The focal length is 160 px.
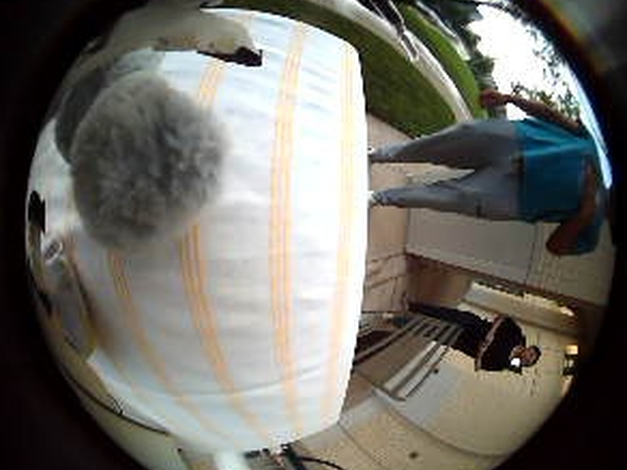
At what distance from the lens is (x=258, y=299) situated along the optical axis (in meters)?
0.120

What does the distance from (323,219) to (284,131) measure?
78 millimetres

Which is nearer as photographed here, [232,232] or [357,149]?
[232,232]

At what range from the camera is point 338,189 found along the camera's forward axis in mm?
139

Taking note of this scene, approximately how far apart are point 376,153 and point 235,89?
100.3 cm

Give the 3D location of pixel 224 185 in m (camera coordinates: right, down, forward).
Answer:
(-0.059, -0.032, 0.096)

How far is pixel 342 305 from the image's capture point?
16.4 centimetres

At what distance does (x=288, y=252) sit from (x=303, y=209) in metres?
0.036

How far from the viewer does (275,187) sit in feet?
0.370

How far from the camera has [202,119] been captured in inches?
3.01

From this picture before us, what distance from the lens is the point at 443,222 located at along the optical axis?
1.111 metres

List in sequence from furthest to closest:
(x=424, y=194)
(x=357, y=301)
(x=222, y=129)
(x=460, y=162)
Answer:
1. (x=424, y=194)
2. (x=460, y=162)
3. (x=357, y=301)
4. (x=222, y=129)

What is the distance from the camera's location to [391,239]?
1.346 m

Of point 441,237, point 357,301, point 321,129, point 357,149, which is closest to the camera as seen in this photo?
point 321,129

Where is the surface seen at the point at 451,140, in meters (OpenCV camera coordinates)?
(0.545, -0.359, 0.433)

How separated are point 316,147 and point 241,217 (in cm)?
8.2

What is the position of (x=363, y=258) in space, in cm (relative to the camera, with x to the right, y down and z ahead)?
(5.3, 2.6, 16.7)

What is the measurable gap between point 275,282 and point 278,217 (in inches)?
1.98

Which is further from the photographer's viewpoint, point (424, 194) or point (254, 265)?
point (424, 194)

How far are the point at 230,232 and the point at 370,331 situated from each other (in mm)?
882

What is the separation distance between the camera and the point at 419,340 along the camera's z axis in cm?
46.9

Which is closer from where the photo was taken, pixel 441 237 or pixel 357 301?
pixel 357 301

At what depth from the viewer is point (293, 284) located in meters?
0.132
